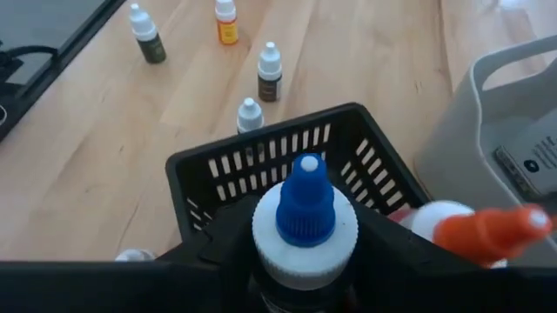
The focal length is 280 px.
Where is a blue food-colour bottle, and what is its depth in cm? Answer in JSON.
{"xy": [305, 223], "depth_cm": 7.2}
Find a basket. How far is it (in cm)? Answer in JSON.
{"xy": [231, 169], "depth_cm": 15.5}
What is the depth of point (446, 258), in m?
0.060
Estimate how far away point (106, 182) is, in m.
0.190
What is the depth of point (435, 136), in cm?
17.5
